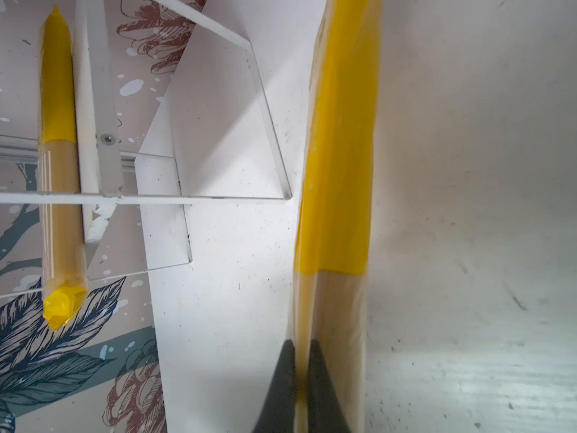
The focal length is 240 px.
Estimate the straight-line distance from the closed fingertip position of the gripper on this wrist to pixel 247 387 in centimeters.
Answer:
30.7

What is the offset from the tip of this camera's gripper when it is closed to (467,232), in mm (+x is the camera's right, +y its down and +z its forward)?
(112, -39, 56)

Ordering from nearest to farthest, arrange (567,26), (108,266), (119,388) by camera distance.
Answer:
(567,26), (119,388), (108,266)

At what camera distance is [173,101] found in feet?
1.657

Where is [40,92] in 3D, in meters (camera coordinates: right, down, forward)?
(-0.245, -0.115, 0.253)

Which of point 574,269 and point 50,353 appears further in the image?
point 50,353

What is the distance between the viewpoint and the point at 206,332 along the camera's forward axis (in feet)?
1.400

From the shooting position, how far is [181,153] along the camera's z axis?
48.2 cm

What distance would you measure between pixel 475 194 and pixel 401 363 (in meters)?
0.130

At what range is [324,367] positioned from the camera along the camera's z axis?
7.7 centimetres

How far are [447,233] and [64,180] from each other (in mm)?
320

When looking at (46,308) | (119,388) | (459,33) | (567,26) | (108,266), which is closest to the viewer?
(567,26)

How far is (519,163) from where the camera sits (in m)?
0.131

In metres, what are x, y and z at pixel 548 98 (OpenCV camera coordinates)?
(0.140, -0.059, 0.122)

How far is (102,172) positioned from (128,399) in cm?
69.4

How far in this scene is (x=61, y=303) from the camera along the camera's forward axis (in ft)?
0.696

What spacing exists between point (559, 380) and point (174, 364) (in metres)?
0.613

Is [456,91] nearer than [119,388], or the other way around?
[456,91]

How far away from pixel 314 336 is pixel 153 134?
2.166 ft

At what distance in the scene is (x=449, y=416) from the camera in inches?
6.39

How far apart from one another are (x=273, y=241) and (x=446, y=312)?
0.601ft

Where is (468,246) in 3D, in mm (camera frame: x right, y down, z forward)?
(116, 18, 151)

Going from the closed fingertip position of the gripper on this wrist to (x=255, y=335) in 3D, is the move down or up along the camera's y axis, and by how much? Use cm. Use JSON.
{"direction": "down", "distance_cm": 9.7}

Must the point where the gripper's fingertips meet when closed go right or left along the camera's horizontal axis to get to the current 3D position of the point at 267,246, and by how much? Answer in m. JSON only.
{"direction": "left", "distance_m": 0.029}

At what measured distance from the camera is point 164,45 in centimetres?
48.4

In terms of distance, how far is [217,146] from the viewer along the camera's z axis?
1.254 feet

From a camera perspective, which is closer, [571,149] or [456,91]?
[571,149]
